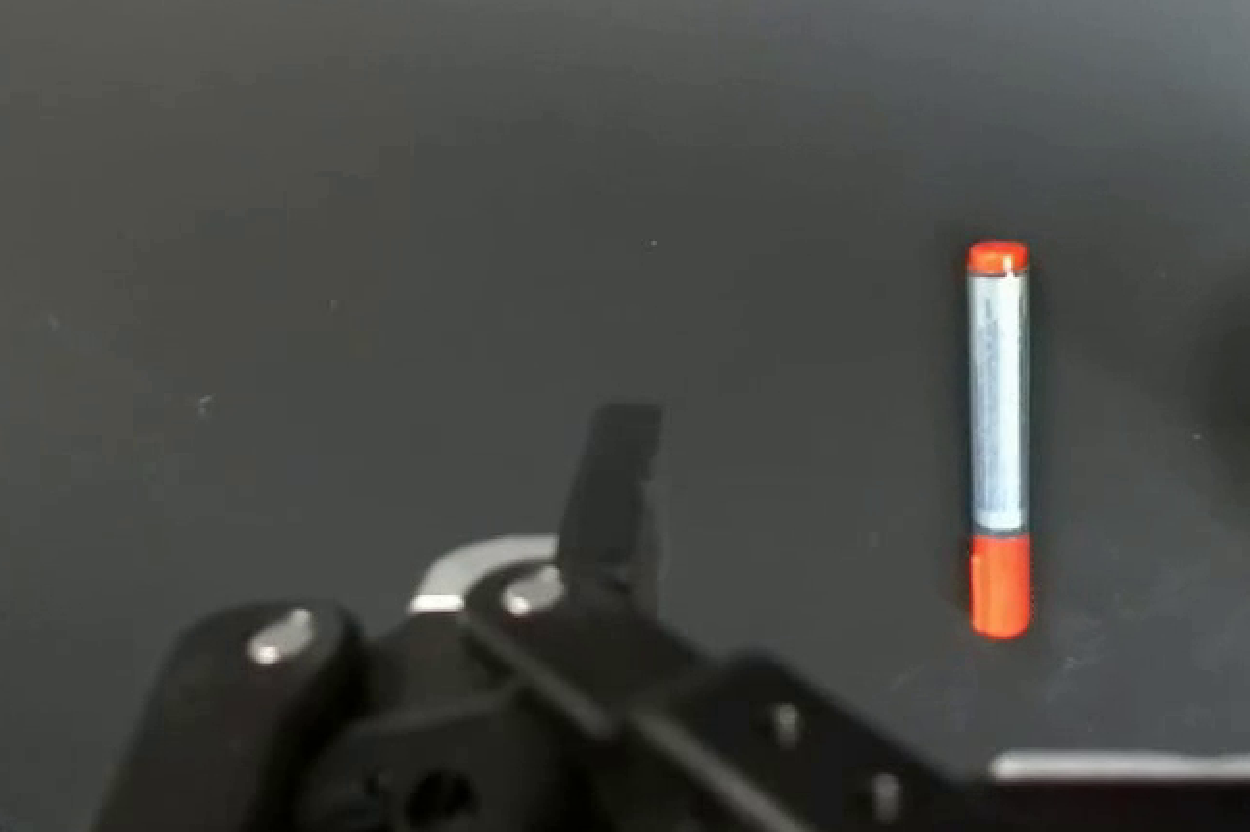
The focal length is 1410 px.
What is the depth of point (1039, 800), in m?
0.092
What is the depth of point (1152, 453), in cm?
45.1
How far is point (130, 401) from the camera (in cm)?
48.7
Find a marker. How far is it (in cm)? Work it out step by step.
Position in the image: (998, 259)
Opposite edges: (997, 241), (1000, 636)
Size in the image = √((1000 − 997)² + (636 − 241)²) = 395 px
Actual size ≈ 12.9 cm
Distance = focal length × actual size / size in the image = 1410 × 12.9 / 395 = 46.0 cm
